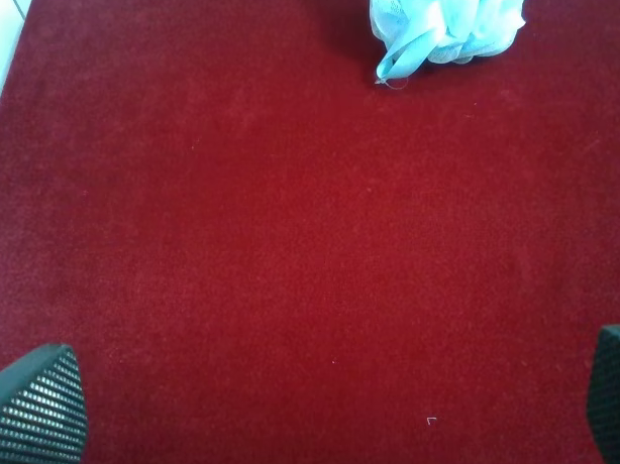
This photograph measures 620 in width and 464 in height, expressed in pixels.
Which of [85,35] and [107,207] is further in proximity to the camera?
[85,35]

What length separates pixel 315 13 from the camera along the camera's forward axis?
553 millimetres

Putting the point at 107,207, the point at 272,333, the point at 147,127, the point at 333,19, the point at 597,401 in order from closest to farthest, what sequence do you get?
the point at 597,401 < the point at 272,333 < the point at 107,207 < the point at 147,127 < the point at 333,19

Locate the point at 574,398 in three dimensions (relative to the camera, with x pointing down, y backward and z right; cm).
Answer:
(9.4, -34.8, 14.9)

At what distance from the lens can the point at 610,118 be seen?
461 millimetres

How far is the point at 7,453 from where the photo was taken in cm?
8.8

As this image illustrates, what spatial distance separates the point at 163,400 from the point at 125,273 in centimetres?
9.5

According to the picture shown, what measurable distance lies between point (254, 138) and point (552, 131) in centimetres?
22.3

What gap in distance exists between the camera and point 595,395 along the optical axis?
12.2 centimetres

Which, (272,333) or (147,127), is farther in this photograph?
(147,127)

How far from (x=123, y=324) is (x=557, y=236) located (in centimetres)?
28.8

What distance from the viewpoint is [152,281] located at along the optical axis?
41.0 cm

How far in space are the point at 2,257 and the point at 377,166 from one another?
0.269m

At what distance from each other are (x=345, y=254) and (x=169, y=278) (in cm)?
11.8

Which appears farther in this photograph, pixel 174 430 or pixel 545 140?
pixel 545 140

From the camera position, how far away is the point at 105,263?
0.420 meters

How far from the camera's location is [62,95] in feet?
1.688

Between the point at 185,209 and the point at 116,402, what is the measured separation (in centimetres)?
14.1

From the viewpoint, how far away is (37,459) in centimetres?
9.6

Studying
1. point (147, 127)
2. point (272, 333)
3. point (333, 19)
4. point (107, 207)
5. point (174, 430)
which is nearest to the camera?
point (174, 430)

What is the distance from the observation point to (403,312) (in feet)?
1.263

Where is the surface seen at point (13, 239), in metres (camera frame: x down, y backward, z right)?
(0.005, -0.437, -0.207)

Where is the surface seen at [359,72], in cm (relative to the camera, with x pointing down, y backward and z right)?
(-13.2, -50.8, 4.1)
